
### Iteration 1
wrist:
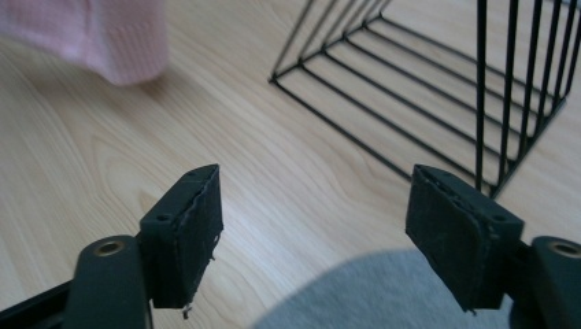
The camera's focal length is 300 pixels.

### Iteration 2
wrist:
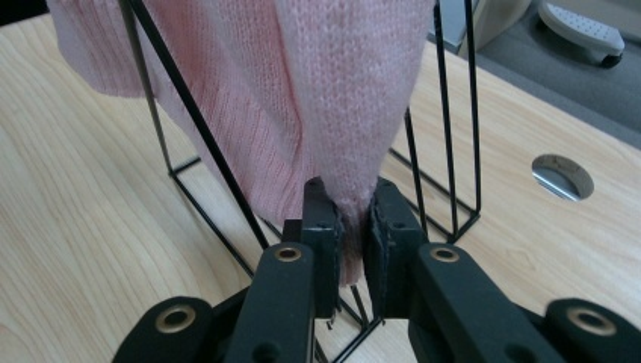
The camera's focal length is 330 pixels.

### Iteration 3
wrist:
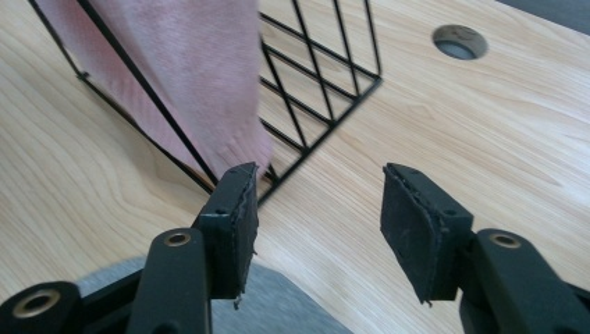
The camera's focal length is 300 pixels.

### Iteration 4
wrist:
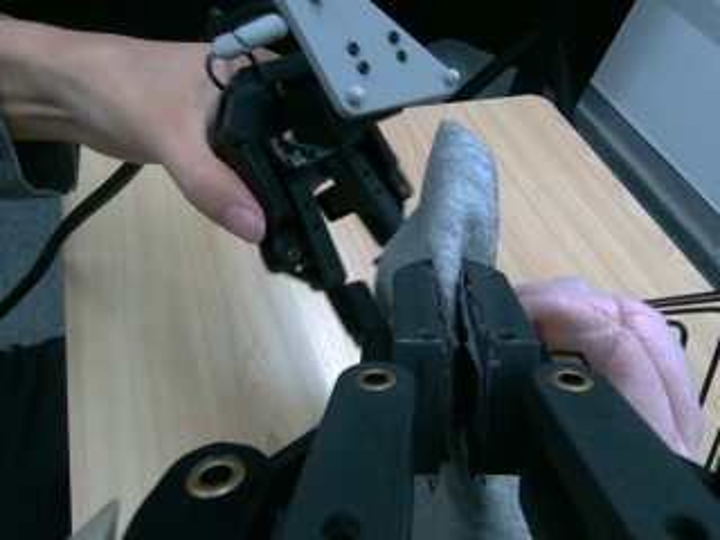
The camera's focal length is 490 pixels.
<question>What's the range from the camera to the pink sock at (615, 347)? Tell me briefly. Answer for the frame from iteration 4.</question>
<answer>I'd say 0.212 metres.</answer>

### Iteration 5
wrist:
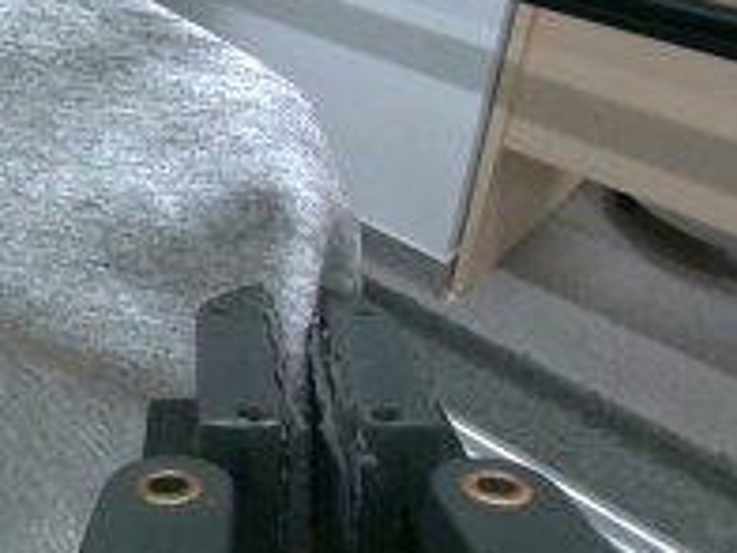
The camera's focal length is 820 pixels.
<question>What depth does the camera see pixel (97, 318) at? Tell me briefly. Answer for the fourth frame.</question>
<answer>Maybe 0.410 metres.</answer>
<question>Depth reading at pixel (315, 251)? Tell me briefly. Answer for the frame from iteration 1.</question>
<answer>0.175 metres or so.</answer>
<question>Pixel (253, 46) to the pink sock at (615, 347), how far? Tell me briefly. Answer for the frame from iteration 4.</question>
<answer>Looks like 0.195 metres.</answer>
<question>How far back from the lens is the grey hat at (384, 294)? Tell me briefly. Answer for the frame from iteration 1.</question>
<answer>Close to 0.156 metres.</answer>
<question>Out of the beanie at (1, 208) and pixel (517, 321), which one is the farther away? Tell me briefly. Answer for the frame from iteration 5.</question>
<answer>I'd go with pixel (517, 321).</answer>
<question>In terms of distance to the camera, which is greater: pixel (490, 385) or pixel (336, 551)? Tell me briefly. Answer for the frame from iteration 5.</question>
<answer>Pixel (490, 385) is further.</answer>
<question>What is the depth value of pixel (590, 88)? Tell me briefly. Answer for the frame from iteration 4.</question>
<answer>About 1.664 metres.</answer>
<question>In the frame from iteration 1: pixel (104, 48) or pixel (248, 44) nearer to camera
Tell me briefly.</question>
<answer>Pixel (104, 48) is closer to the camera.</answer>
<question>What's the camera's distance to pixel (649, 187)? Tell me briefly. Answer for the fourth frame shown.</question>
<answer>It's 1.500 metres away.</answer>
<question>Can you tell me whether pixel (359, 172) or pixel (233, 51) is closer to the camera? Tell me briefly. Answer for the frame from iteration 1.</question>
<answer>Pixel (359, 172) is closer.</answer>
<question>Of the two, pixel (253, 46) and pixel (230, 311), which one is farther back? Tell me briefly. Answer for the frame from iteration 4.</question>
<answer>It's pixel (230, 311).</answer>
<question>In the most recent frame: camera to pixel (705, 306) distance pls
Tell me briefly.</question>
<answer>Pixel (705, 306) sits about 1.673 metres away.</answer>
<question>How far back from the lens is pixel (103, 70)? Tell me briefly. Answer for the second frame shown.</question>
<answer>The depth is 0.129 metres.</answer>
